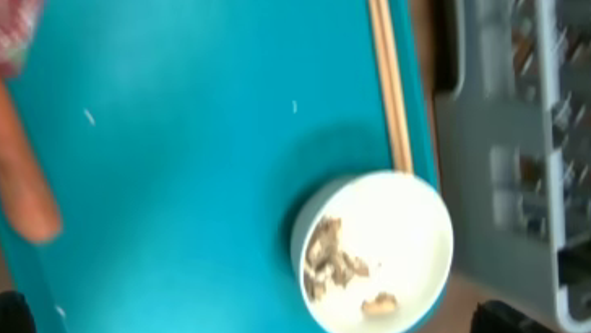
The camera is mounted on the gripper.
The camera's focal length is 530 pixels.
Compare the depth of point (411, 257) and point (546, 26); which is closer to the camera?
Options: point (546, 26) | point (411, 257)
Answer: point (546, 26)
Compare the depth of point (338, 189) and point (460, 270); which is closer to the camera?
Options: point (460, 270) | point (338, 189)
Answer: point (338, 189)
I want to know how far point (460, 270) is from point (231, 197).
Options: 13.6 cm | 48.3 cm | 31.7 cm | 20.8 cm
Answer: 20.8 cm
